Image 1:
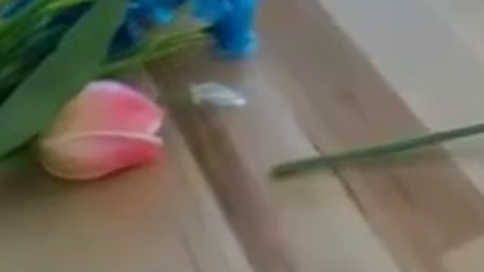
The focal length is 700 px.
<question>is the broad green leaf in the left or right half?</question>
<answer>Left</answer>
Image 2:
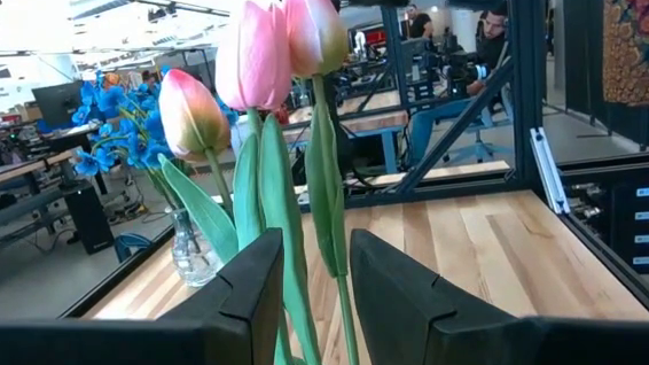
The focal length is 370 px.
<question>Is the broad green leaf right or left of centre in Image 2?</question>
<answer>Left</answer>
